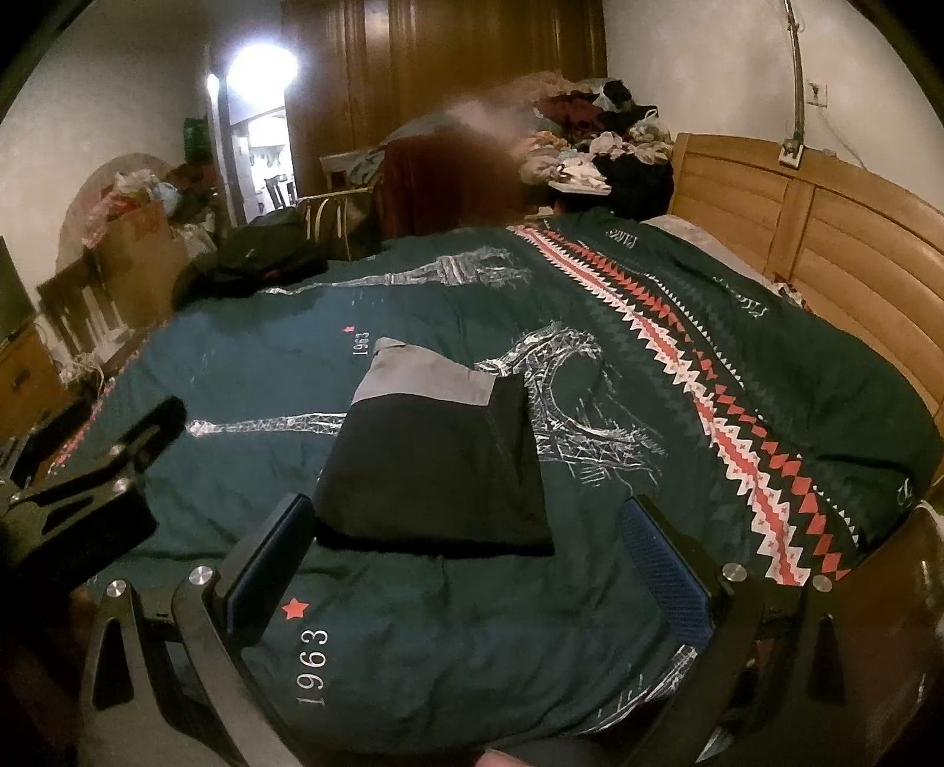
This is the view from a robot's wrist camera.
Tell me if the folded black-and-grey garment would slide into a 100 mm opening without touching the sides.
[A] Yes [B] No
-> B
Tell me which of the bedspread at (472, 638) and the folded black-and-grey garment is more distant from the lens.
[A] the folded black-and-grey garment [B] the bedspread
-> A
